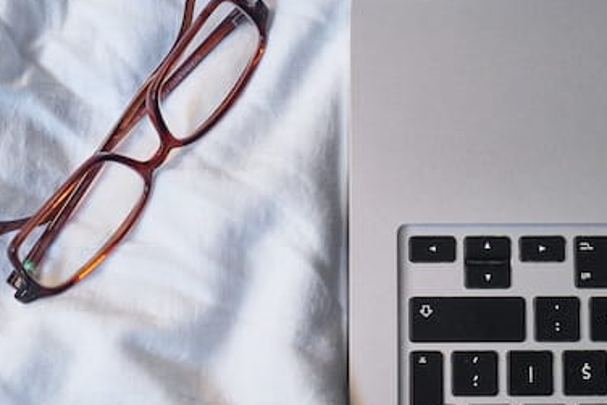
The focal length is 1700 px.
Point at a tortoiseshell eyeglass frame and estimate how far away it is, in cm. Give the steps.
Location: (121, 129)
Edge pixels: (15, 294), (257, 0)
Apparent span = sqrt((257 - 15)^2 + (294 - 0)^2) = 381 px
Actual span: about 13.4 cm
Depth = focal length * actual span / apparent span = 1700 * 13.4 / 381 = 59.8 cm
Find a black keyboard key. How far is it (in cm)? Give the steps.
Location: (467, 320)
Edge pixels: (410, 320), (525, 320)
Apparent span = 525 - 410 = 115 px
Actual span: about 3.9 cm
Depth = focal length * actual span / apparent span = 1700 * 3.9 / 115 = 57.7 cm
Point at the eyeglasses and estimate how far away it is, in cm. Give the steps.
Location: (128, 178)
Edge pixels: (18, 297), (257, 0)
Apparent span = sqrt((257 - 18)^2 + (297 - 0)^2) = 381 px
Actual span: about 13.6 cm
Depth = focal length * actual span / apparent span = 1700 * 13.6 / 381 = 60.7 cm
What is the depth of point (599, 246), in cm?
58.3
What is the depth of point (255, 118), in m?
0.608
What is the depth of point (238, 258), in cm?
60.2
